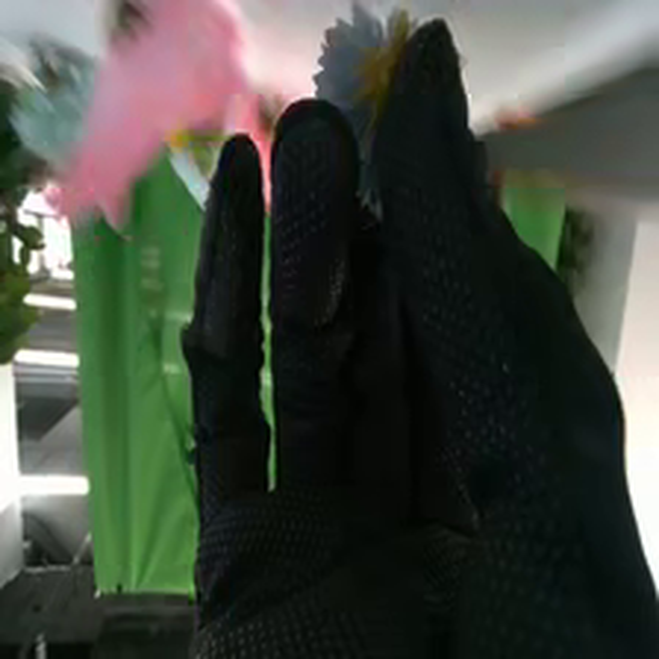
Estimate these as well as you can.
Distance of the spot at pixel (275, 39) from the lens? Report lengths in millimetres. around 139 millimetres
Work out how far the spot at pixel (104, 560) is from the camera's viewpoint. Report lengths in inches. around 52.1 inches
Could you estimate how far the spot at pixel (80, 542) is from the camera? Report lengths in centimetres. around 297.2 centimetres
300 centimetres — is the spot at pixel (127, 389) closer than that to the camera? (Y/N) Y
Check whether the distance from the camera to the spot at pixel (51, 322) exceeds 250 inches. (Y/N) N
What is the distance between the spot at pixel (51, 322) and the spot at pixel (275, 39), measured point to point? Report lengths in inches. around 157.4 inches
